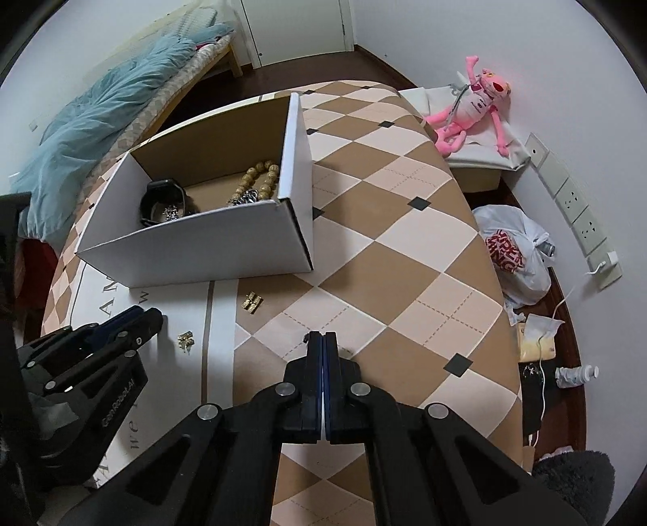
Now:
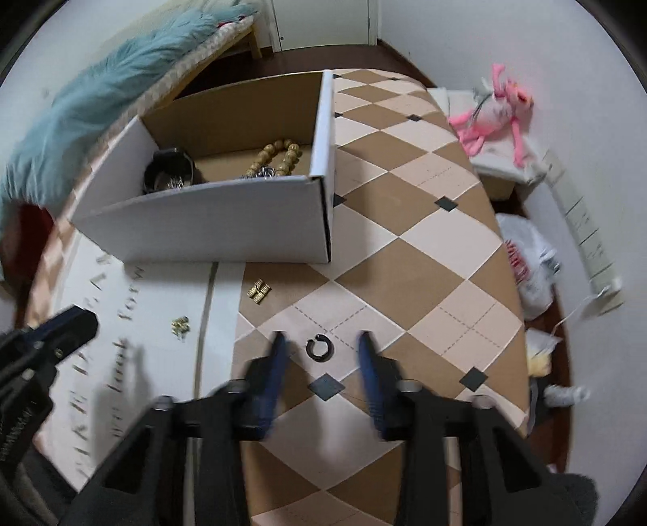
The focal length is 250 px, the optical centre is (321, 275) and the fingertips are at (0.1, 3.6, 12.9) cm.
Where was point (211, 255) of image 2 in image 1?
[206, 275]
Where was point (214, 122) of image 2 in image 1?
[198, 152]
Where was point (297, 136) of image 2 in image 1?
[275, 158]
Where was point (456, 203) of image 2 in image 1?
[429, 202]
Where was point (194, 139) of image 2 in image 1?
[183, 169]
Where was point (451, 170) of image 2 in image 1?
[423, 171]
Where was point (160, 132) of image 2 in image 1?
[151, 164]
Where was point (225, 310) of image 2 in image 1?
[224, 322]
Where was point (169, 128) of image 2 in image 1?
[158, 160]
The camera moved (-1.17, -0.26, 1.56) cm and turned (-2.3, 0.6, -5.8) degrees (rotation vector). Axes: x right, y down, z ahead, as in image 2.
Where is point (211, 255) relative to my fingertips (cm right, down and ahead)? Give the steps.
Match in image 1: (206, 275)
Lens distortion: small
Without the rotation = (206, 275) rotated by (2.3, -0.6, 5.8) degrees = (204, 253)
Disparity in x = 204 - 211 = -7 px, too small to triangulate
Depth ≈ 14.7 cm
Right of the camera ≈ -6.9 cm
Down from the camera ≈ -1.3 cm
From the fingertips = (right, down, depth) - fingertips = (-6.9, -1.3, 14.7) - (0.1, 3.6, 12.9) = (-7.0, -4.9, 1.8) cm
Is that point where the fingertips would close? no
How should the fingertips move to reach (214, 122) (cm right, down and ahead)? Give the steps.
Match in image 1: (198, 152)
Lens distortion: too large to triangulate
Depth ≈ 17.0 cm
Right of the camera ≈ -9.2 cm
Down from the camera ≈ -13.0 cm
From the fingertips = (right, down, depth) - fingertips = (-9.2, -13.0, 17.0) - (0.1, 3.6, 12.9) = (-9.3, -16.6, 4.1) cm
Is that point where the fingertips would close? no
